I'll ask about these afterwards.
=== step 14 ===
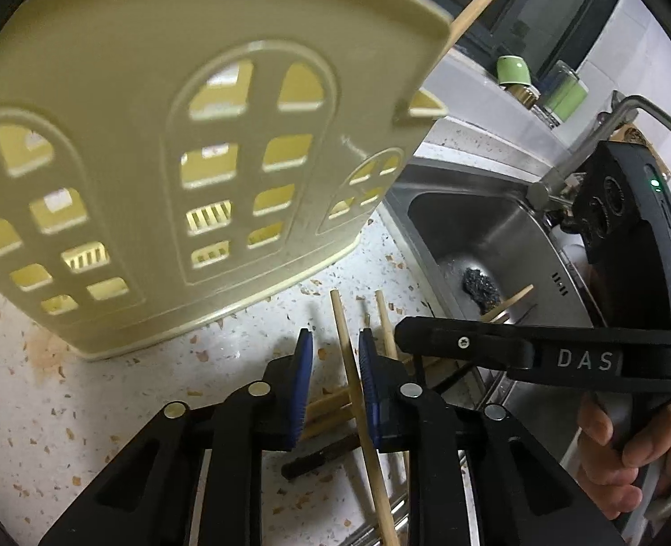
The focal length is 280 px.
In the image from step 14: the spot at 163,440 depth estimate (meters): 0.05
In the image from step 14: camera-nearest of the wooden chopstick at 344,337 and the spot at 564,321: wooden chopstick at 344,337
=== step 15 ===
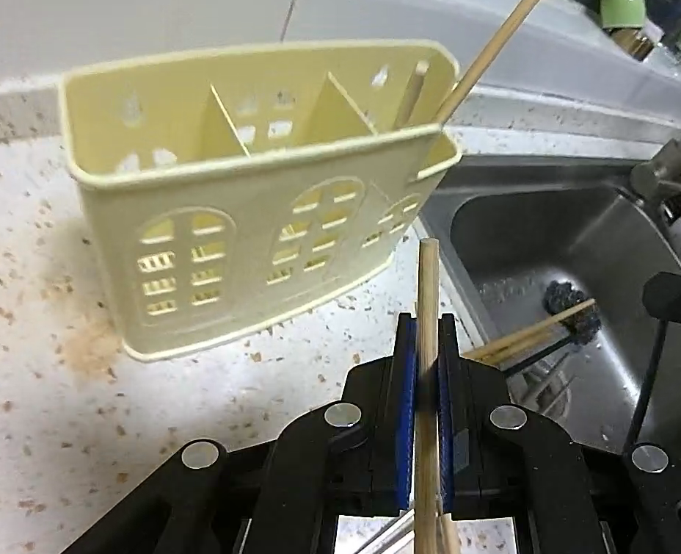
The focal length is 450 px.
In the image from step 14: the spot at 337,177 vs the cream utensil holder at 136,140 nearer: cream utensil holder at 136,140
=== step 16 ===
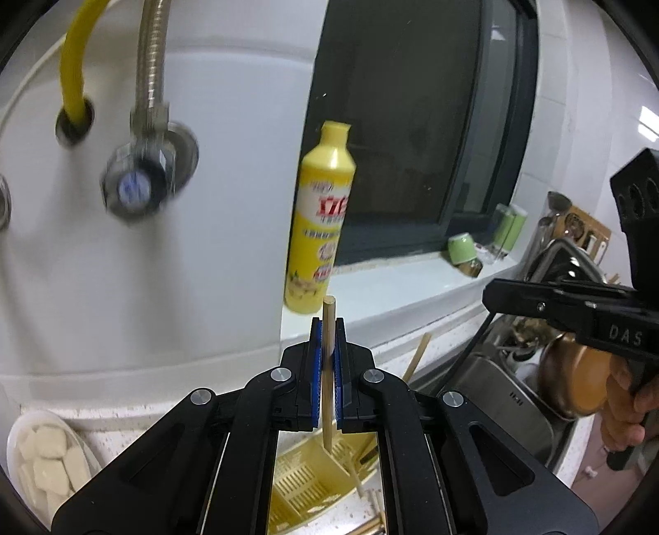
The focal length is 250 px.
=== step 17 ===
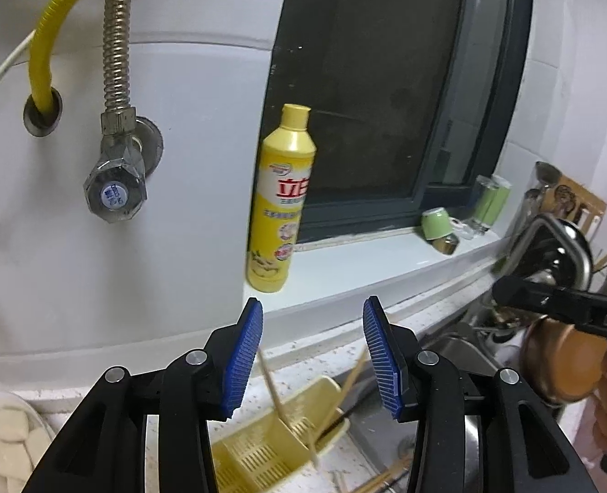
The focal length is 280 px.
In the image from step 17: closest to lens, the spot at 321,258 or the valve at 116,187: valve at 116,187
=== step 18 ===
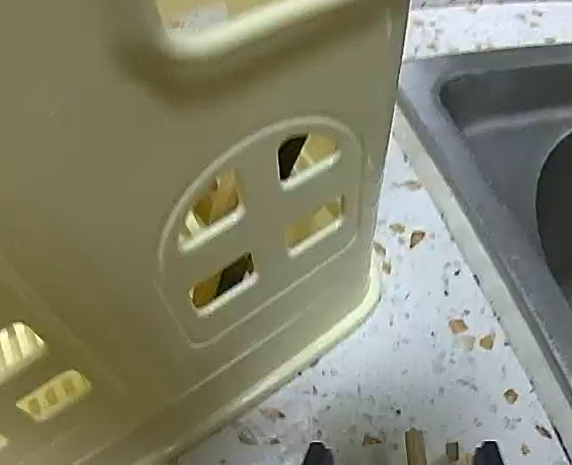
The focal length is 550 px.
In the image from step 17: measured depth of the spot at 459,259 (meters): 0.61
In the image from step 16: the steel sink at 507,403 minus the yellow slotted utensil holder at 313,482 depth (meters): 0.20
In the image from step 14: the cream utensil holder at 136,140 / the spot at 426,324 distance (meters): 0.13
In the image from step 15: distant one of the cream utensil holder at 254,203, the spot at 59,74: spot at 59,74
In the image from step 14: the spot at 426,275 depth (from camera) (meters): 0.19
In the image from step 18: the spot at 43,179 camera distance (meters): 0.06
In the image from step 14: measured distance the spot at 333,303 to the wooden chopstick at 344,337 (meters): 0.02
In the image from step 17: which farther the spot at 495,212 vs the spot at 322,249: spot at 495,212
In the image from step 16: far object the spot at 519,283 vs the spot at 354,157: spot at 354,157
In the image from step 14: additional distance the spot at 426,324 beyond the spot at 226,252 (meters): 0.03
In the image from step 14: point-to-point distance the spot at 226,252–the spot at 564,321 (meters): 0.55
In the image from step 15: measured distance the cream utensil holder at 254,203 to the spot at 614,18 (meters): 0.58
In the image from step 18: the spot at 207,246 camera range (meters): 0.09
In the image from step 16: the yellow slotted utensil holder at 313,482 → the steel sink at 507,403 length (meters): 0.52
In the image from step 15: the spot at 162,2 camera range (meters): 0.25
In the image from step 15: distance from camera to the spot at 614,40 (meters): 0.47
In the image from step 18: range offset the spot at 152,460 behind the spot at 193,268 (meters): 0.04
